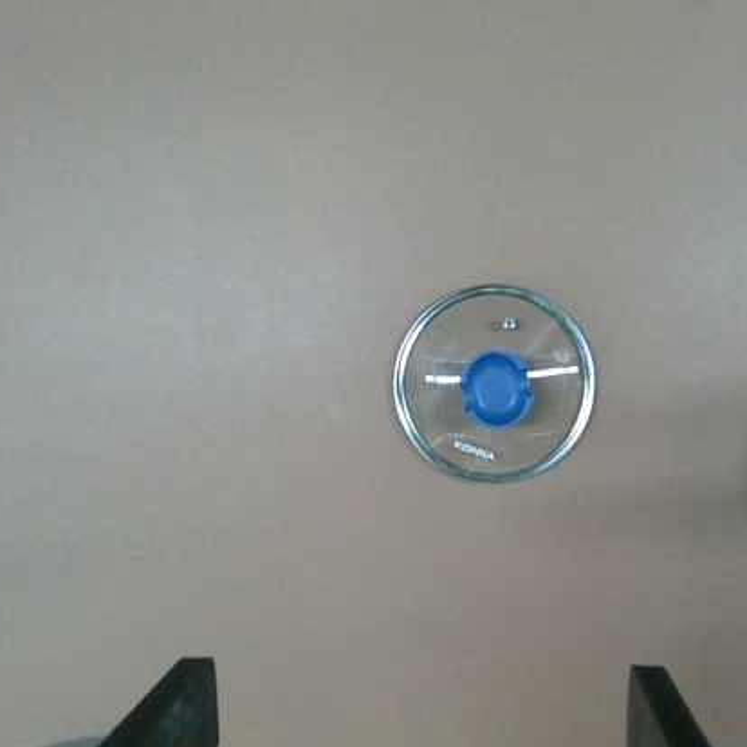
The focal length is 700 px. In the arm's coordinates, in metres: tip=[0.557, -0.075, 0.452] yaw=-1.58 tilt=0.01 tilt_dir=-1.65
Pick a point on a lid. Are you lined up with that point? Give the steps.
Lid: pixel (495, 383)
Spot straight below the gripper: (451, 465)
Offset right in the picture ≈ 0.037 m
Offset up in the picture ≈ 0.072 m
Picture right, in the arm's axes = (cos(yaw), sin(yaw)) = (cos(-1.58), sin(-1.58)) = (-0.009, -1.000)
Picture up, in the arm's axes = (-sin(yaw), cos(yaw)) = (1.000, -0.009)
Move = offset right · picture right + offset up · picture up = 0.037 · (-0.009, -1.000) + 0.072 · (1.000, -0.009) = (0.072, -0.038) m
Goal = tip + move = (0.557, -0.075) + (0.072, -0.038) = (0.629, -0.113) m
Length of the move = √(0.072² + (-0.038)²) = 0.081 m
Lined up (within 0.02 m)? 0.081 ≥ 0.02, so no
